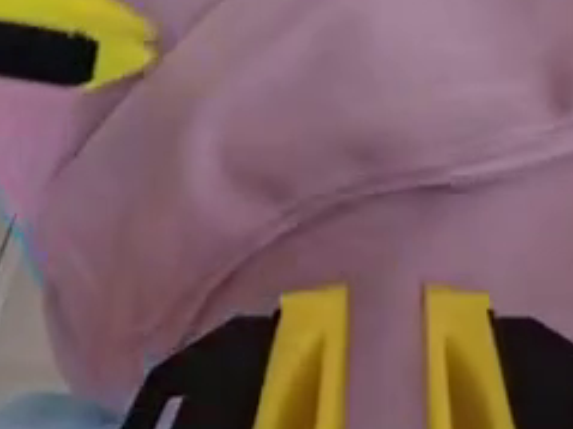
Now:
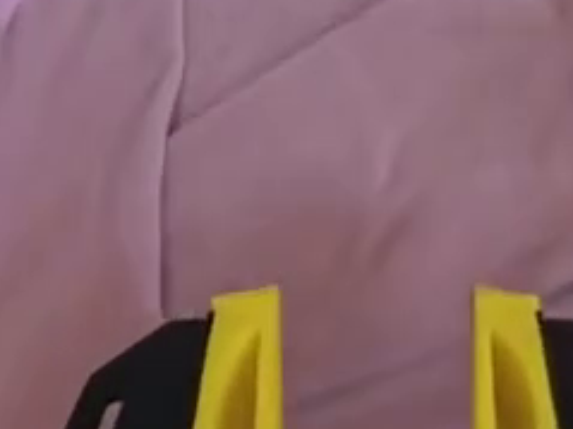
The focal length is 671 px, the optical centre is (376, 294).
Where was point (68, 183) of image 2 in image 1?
out of view
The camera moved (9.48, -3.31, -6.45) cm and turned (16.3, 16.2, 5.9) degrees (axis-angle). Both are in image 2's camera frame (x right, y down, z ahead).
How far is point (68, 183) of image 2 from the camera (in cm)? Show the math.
In image 1: out of view, so can't triangulate
Depth by eye: about 31.1 cm
